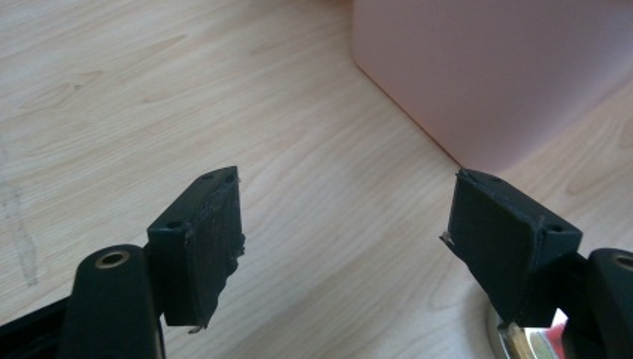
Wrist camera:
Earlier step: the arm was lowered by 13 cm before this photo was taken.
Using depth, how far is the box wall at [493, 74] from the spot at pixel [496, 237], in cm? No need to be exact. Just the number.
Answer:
11
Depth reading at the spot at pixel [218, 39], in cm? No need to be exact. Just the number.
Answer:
27
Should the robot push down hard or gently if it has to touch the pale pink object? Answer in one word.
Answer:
Gently
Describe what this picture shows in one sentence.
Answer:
Two black gripper fingers are held apart over a light wood-grain surface, with a pale pink box-like object at the top right and part of a round, shiny-rimmed object at the bottom right.
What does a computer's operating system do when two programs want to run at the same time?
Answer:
It shares the processor's time and memory between them.
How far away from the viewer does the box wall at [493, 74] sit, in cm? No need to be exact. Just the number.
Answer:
16
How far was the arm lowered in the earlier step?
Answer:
By 13 cm
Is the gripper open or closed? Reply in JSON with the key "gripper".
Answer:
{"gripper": "open"}
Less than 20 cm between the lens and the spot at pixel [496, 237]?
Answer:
yes
